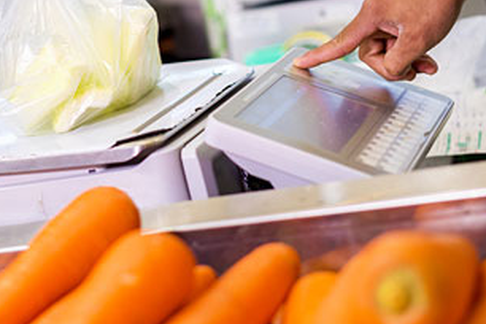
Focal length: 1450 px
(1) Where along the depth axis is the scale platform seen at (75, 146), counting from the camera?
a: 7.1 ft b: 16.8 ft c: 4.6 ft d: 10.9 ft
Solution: c
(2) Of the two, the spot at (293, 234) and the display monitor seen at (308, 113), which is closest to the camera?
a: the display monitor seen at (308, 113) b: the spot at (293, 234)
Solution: b
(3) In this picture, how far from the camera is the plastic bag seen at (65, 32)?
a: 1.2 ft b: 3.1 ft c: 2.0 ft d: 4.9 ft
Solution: d
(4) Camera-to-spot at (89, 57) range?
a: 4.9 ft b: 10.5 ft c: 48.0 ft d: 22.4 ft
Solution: a
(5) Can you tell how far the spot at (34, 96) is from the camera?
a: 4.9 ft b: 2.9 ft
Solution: a
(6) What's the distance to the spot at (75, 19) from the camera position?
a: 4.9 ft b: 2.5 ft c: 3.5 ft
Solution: a
